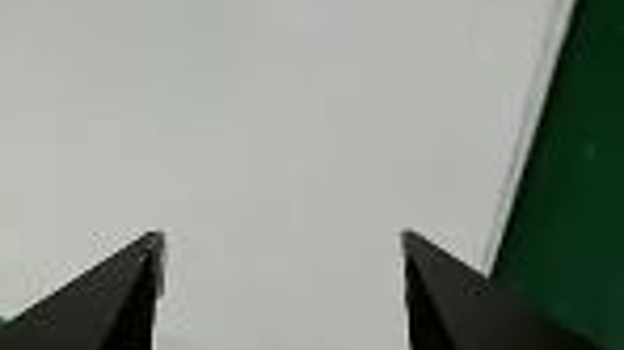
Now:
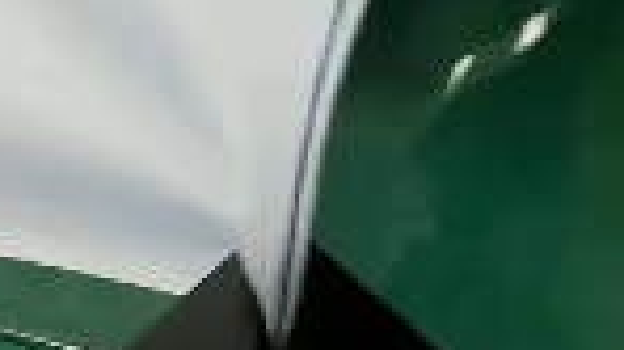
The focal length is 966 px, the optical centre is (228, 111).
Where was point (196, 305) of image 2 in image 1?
on the gripper
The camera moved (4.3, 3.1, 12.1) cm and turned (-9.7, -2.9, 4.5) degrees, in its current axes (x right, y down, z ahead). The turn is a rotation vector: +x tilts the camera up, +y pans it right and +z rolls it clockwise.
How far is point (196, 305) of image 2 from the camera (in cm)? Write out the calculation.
In image 1: it moves with the camera, so can't triangulate
Depth by eye: about 13.3 cm
